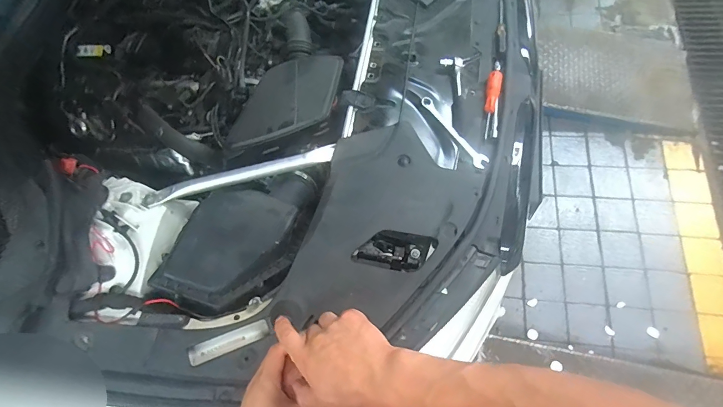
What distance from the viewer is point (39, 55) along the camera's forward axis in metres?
0.884

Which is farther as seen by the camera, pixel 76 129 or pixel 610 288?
pixel 610 288

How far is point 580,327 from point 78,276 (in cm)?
160.7

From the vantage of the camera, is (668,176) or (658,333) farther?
(668,176)

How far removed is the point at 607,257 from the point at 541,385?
1522mm

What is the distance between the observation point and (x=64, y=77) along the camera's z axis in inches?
37.12

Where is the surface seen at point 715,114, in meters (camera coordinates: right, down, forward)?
(1.704, -0.429, 1.833)

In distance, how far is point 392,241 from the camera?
76.5cm

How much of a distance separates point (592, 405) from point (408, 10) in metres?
0.916

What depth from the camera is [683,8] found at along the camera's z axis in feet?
7.001

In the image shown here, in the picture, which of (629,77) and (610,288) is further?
(629,77)

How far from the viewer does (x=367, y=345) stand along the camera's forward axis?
1.292 ft

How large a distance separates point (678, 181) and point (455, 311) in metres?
1.554

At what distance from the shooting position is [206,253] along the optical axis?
0.694 metres

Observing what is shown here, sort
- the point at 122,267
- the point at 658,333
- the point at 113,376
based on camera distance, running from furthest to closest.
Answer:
the point at 658,333, the point at 122,267, the point at 113,376

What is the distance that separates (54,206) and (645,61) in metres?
2.315

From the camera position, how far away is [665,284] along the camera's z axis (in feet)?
4.937

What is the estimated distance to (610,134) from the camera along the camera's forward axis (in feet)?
5.711

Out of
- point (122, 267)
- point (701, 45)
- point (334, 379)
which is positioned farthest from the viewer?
point (701, 45)

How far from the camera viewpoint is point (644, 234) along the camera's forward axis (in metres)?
1.589

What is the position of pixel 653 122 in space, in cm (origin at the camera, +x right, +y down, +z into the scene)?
(132.1, -36.8, 172.4)

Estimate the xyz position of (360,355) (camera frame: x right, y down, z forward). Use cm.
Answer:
(-0.1, 15.5, 38.9)

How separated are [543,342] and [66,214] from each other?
1.528 meters
